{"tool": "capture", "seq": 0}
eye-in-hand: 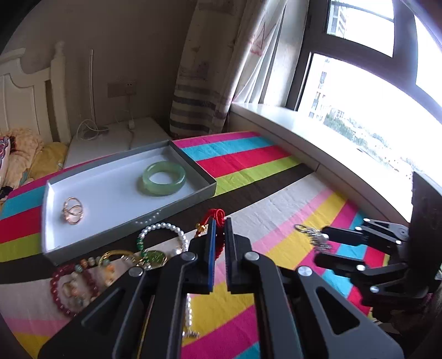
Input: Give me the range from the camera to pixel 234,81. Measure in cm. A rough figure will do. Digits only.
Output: 52
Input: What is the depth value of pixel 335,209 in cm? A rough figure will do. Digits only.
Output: 32
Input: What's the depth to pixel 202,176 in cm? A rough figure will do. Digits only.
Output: 30
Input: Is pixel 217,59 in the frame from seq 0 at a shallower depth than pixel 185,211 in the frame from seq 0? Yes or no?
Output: no
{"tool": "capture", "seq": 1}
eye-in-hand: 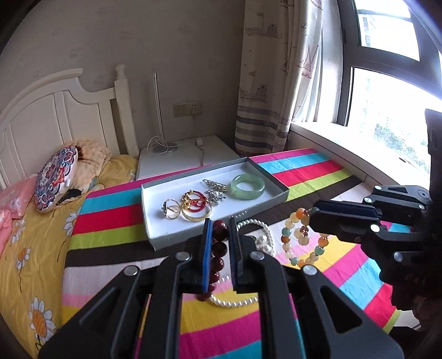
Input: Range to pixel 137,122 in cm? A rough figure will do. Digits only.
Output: 93
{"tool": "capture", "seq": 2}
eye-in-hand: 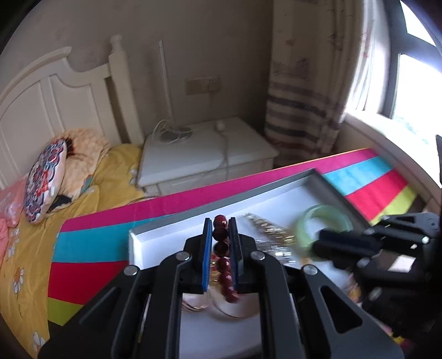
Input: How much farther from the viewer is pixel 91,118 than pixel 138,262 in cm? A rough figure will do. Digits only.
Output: 46
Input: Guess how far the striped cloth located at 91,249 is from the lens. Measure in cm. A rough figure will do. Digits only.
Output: 19
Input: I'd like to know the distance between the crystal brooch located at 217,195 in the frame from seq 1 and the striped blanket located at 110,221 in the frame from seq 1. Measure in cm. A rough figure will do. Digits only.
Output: 25
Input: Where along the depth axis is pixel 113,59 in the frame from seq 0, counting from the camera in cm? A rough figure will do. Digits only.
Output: 60
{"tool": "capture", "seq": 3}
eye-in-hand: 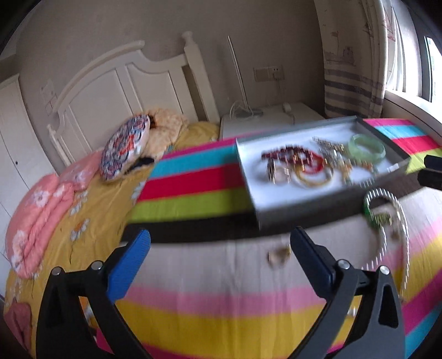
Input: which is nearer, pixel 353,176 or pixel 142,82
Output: pixel 353,176
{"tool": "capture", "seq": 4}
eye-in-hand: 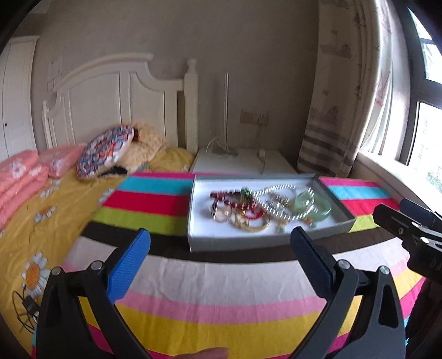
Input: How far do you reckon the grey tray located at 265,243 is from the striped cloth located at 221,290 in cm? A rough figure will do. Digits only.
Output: 9
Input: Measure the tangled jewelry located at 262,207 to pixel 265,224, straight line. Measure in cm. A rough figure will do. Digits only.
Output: 4
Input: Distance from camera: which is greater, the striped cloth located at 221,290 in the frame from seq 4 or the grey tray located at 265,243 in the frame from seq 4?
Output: grey tray
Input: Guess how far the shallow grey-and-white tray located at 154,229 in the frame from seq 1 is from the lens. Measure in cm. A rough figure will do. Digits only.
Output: 30
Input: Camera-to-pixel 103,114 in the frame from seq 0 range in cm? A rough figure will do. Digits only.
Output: 76
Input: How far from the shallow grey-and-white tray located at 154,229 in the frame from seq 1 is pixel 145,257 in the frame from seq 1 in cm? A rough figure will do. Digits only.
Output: 6
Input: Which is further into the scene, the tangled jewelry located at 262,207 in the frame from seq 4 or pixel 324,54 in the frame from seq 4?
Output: pixel 324,54 in the frame from seq 4
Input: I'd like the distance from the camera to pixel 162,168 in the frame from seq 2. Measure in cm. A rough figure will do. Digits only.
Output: 58
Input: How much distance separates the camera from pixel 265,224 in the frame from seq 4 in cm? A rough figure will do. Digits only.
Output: 27
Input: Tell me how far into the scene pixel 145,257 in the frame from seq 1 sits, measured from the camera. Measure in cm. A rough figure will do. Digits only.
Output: 25
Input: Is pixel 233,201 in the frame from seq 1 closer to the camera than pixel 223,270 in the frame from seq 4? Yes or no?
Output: no
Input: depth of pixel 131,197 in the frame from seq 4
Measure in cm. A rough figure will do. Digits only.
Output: 33
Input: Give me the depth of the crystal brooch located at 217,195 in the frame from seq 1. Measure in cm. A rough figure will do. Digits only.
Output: 36
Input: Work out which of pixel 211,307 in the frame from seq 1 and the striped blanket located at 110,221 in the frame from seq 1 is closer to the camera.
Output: pixel 211,307 in the frame from seq 1
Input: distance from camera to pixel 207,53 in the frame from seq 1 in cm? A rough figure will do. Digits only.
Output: 85
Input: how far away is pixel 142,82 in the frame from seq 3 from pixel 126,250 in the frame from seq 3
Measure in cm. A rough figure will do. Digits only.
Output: 105
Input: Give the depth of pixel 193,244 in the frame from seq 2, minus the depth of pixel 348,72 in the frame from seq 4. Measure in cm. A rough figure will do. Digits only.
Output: -41
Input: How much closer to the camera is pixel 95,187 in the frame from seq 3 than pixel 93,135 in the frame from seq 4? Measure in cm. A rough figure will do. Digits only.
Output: 21
